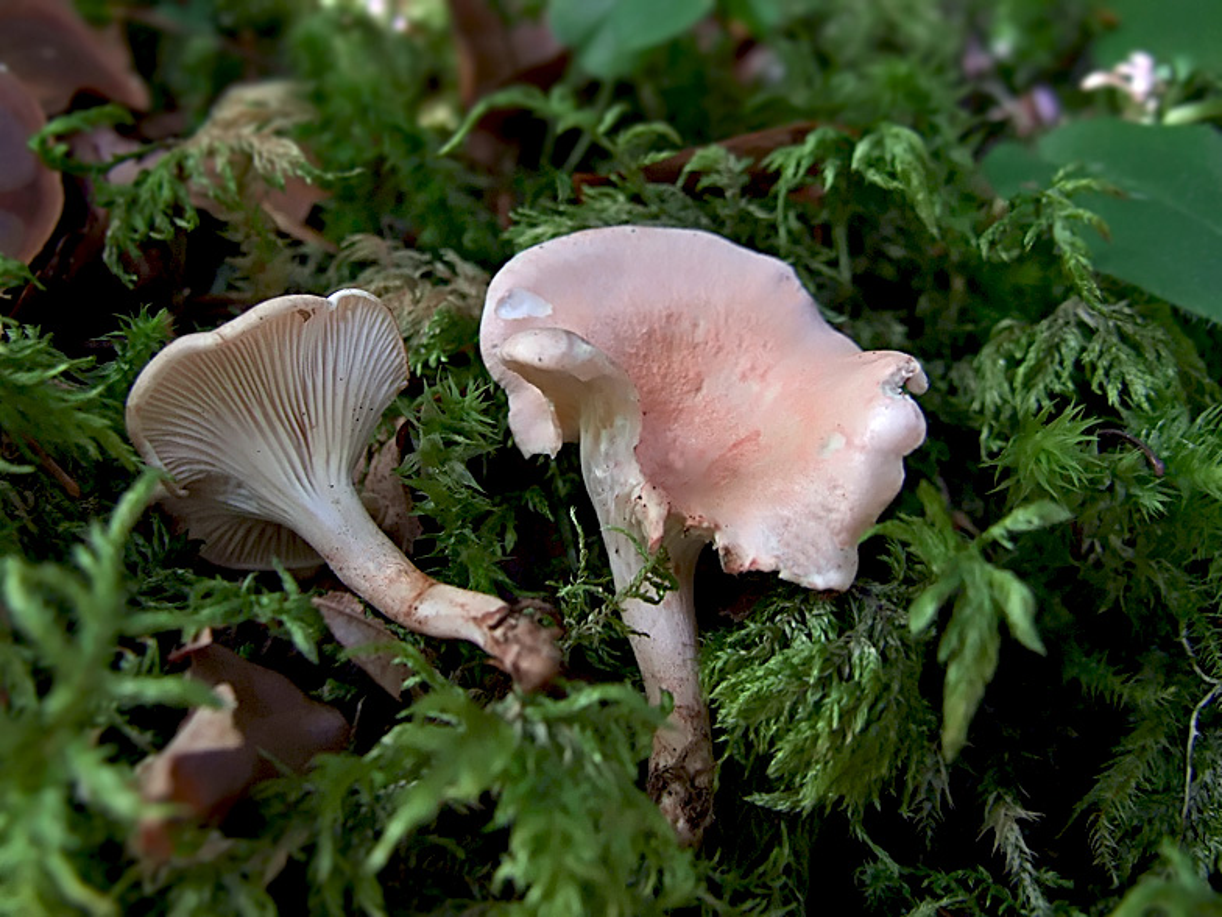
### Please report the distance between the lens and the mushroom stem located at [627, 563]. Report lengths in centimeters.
About 11.9 centimeters

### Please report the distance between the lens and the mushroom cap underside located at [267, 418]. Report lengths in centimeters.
About 11.7 centimeters

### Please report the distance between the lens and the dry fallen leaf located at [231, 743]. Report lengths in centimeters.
About 9.4 centimeters

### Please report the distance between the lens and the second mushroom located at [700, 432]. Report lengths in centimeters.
About 12.1 centimeters

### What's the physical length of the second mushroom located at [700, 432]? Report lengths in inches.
About 2.5 inches

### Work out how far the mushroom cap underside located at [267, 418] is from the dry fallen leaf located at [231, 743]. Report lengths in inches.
About 1.4 inches

